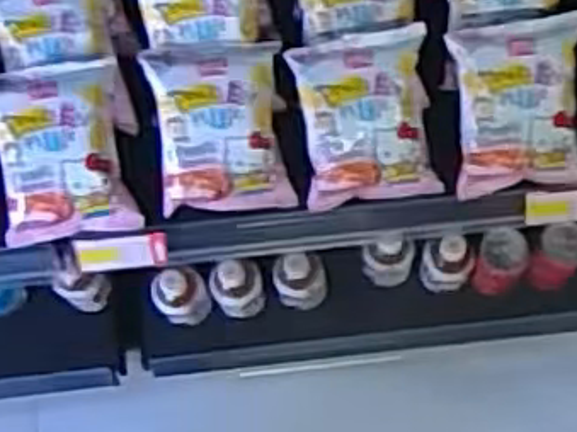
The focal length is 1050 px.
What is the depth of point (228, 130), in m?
1.018
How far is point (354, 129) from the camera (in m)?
0.995
